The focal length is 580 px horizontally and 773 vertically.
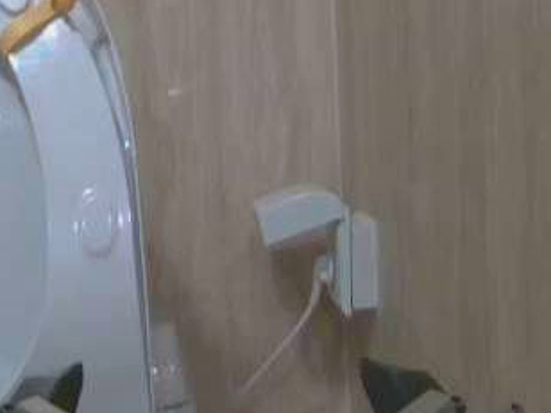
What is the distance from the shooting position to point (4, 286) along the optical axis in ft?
1.754

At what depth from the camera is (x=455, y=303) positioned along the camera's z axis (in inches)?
23.50

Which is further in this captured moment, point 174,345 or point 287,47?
point 287,47

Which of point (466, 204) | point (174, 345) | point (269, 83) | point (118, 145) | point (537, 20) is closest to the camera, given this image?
point (537, 20)

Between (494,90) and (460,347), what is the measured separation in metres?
0.196

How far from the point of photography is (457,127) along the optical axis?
1.873 ft

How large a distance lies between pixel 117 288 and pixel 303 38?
50.6cm

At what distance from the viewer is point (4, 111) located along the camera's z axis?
0.542 m

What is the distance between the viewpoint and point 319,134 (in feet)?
2.927

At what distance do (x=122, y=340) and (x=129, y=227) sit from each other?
7.3 centimetres

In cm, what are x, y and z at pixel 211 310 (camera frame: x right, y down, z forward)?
(-9.7, 11.6, 86.6)

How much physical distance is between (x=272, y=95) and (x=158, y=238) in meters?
0.237

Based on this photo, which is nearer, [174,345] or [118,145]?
[118,145]

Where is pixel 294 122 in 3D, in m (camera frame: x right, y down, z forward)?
(0.026, -0.098, 0.885)

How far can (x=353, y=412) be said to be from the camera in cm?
89.8

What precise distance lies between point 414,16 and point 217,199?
354 mm

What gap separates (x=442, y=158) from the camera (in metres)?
0.601

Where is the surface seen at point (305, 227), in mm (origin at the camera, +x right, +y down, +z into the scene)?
(36, 19, 744)

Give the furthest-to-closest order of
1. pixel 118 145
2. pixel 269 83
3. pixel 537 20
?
pixel 269 83 → pixel 118 145 → pixel 537 20

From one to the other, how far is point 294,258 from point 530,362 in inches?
17.40

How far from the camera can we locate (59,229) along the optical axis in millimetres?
485

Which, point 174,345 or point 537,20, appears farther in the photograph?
point 174,345

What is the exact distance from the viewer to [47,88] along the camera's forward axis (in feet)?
1.678
